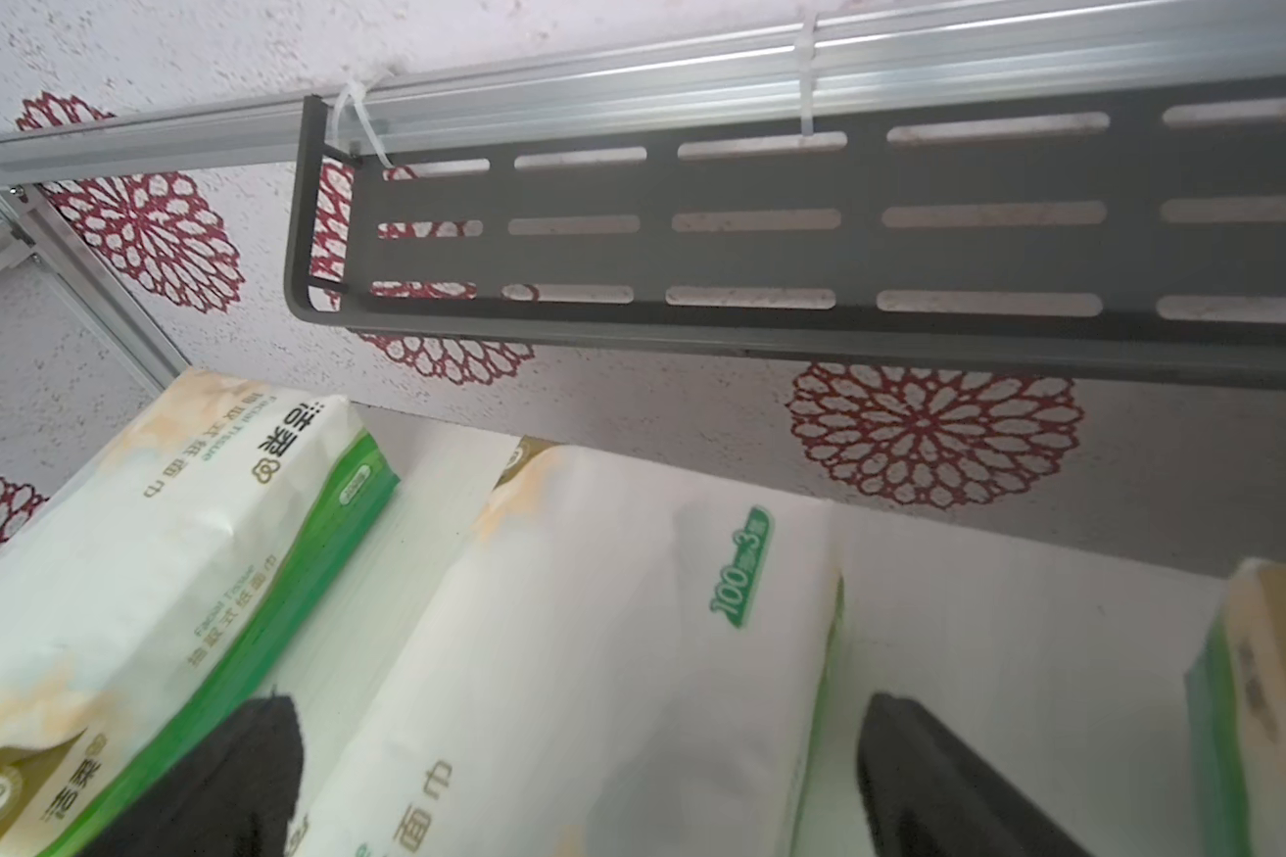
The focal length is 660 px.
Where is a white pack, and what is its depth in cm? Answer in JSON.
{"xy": [562, 787], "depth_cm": 11.9}
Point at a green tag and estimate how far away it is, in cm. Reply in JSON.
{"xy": [733, 592], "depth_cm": 13.7}
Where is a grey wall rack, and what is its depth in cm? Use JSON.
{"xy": [1235, 233], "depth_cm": 22.4}
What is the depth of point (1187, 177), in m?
0.231
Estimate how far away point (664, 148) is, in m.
0.315
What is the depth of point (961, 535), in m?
0.190
